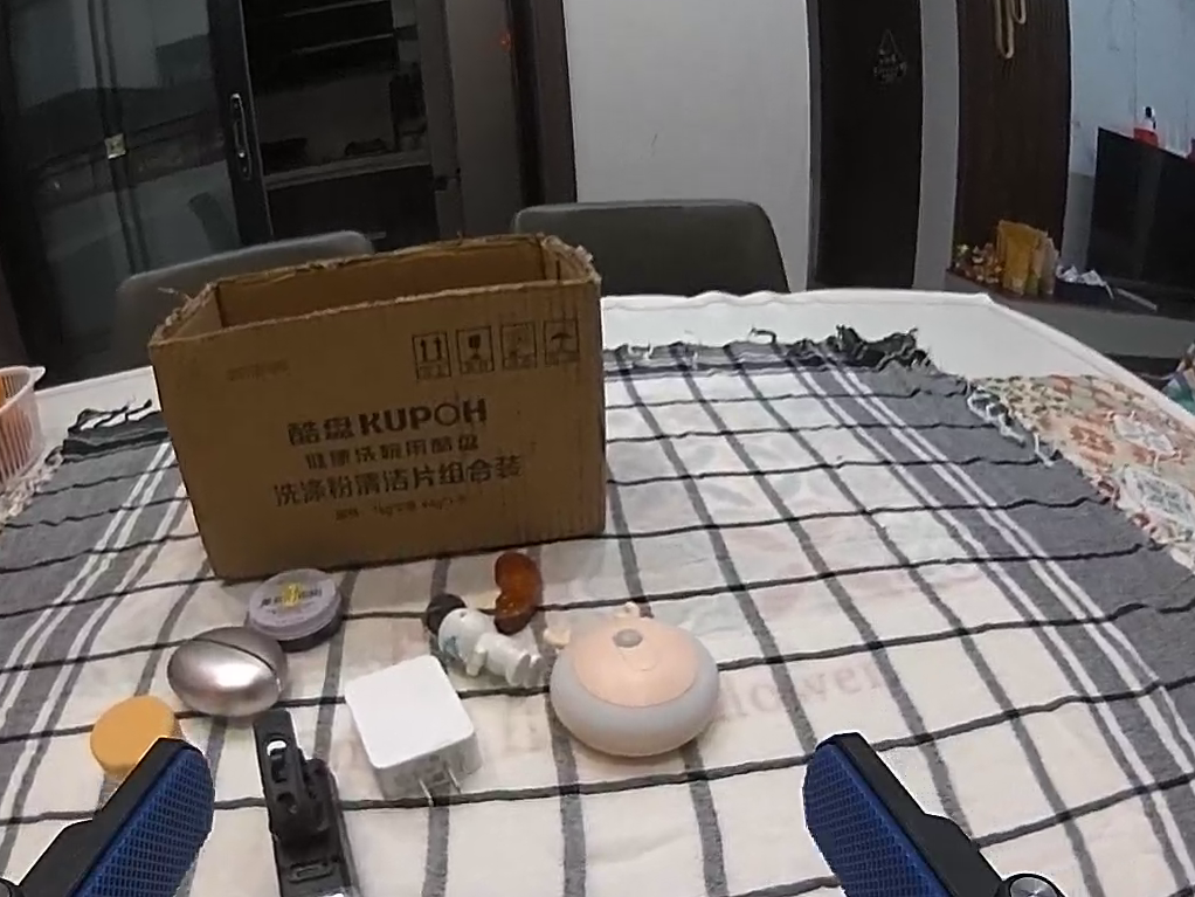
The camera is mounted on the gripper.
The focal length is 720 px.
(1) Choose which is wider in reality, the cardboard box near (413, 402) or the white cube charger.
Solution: The cardboard box.
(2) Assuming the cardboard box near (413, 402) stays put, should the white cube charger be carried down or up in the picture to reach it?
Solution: Up.
